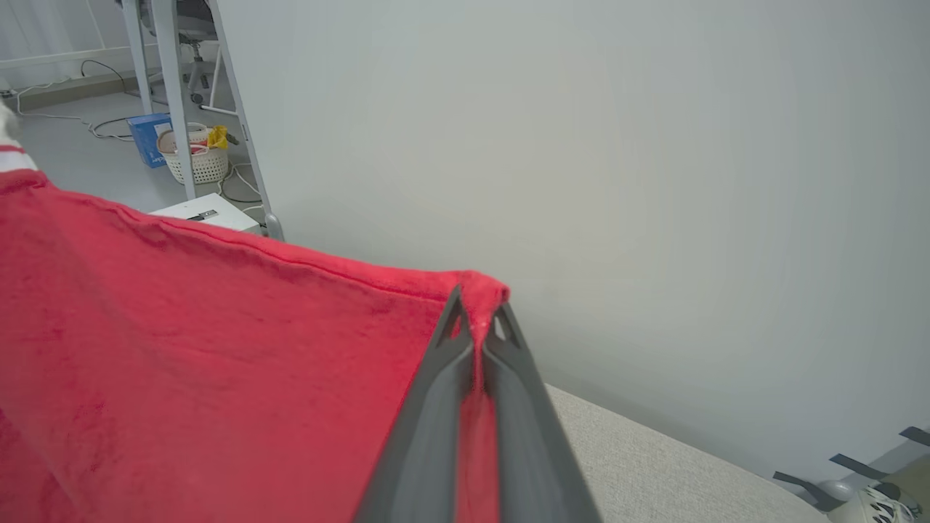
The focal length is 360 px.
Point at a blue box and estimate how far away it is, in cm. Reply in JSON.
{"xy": [150, 124], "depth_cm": 149.9}
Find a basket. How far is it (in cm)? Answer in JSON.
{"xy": [208, 158], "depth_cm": 142.0}
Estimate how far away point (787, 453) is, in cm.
49.0
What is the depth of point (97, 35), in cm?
230.1
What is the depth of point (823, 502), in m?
0.490
